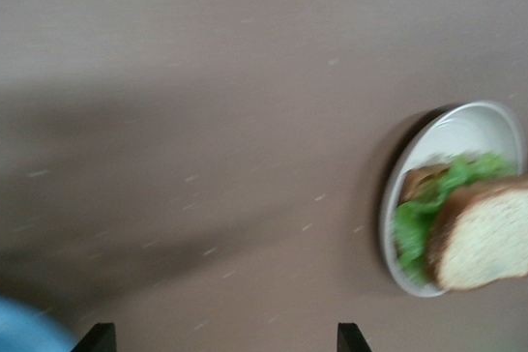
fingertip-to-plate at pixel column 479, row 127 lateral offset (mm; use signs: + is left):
-240
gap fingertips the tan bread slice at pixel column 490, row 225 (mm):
273
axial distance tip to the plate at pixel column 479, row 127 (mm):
223
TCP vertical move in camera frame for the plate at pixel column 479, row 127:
up
